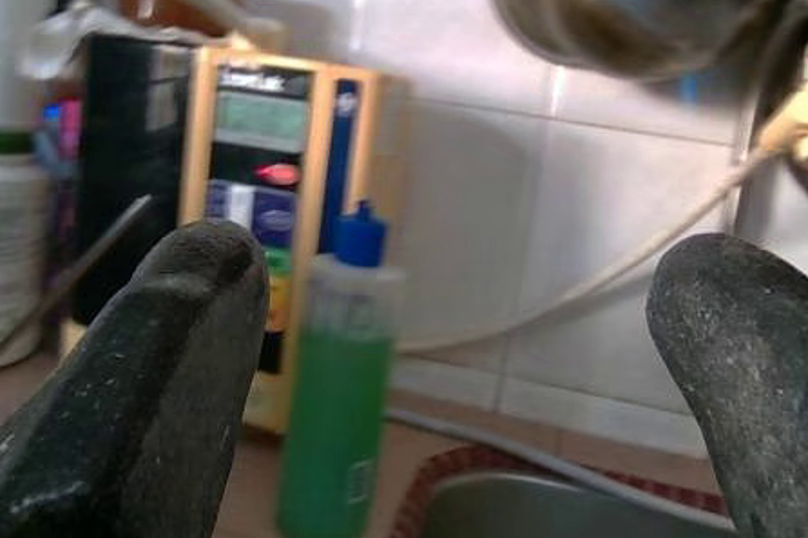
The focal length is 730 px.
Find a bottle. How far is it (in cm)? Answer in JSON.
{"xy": [334, 399], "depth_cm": 42.4}
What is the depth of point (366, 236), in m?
0.42
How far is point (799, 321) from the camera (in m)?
0.07
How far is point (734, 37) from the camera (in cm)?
49.9
